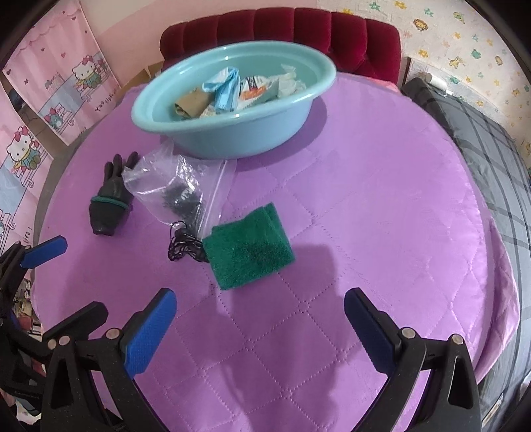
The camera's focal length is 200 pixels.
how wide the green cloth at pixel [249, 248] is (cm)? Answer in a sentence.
A grasp on the green cloth at pixel [249, 248] requires a jaw opening of about 7.5 centimeters.

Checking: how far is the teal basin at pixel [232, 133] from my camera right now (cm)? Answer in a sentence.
Relative to the camera, the teal basin at pixel [232, 133] sits at a depth of 18.0 centimeters.

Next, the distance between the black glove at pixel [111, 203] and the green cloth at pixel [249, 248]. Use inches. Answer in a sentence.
Taking depth into account, the black glove at pixel [111, 203] and the green cloth at pixel [249, 248] are 7.4 inches apart.

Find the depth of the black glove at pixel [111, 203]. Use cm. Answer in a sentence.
From where the picture was taken, the black glove at pixel [111, 203] is about 20.7 centimeters away.

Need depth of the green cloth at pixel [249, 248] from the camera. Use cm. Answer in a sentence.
Along the camera's viewing axis, the green cloth at pixel [249, 248] is 18.7 centimeters out.

